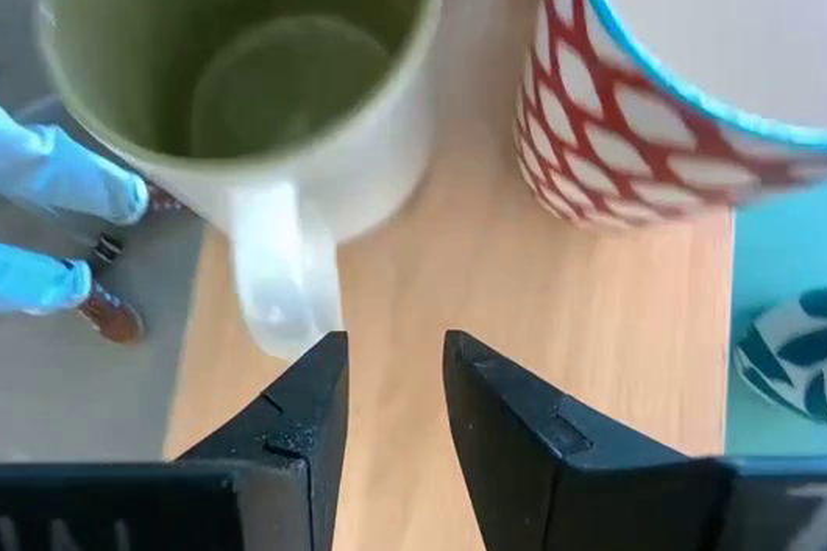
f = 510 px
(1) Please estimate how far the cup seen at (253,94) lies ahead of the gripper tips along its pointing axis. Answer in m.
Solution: About 0.104 metres
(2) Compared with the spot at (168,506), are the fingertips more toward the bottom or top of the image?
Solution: Top
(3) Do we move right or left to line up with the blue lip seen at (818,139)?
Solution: Right
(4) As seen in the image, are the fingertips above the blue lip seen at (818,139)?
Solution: No
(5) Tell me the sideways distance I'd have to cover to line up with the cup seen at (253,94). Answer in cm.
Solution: Left: 5.0 centimetres
